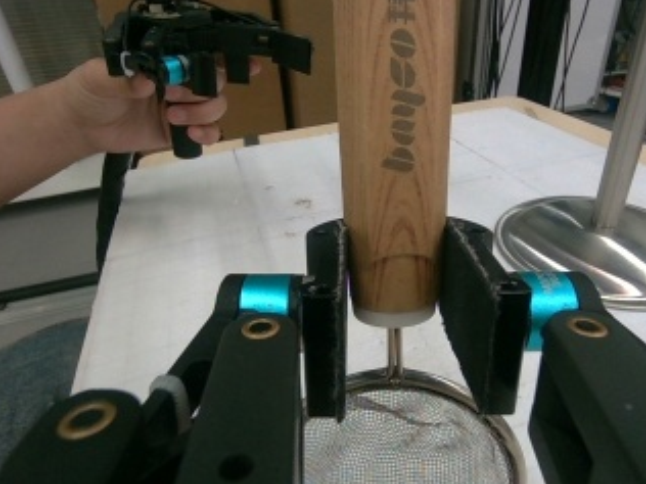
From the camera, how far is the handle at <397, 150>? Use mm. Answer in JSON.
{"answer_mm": 81}

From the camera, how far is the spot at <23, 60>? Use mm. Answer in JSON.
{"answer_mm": 2136}

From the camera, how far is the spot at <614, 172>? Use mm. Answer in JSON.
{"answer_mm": 281}

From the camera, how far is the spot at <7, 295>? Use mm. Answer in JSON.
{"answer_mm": 1536}

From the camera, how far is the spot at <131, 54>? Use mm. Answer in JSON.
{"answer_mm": 260}

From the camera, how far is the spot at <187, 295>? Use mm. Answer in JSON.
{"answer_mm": 314}

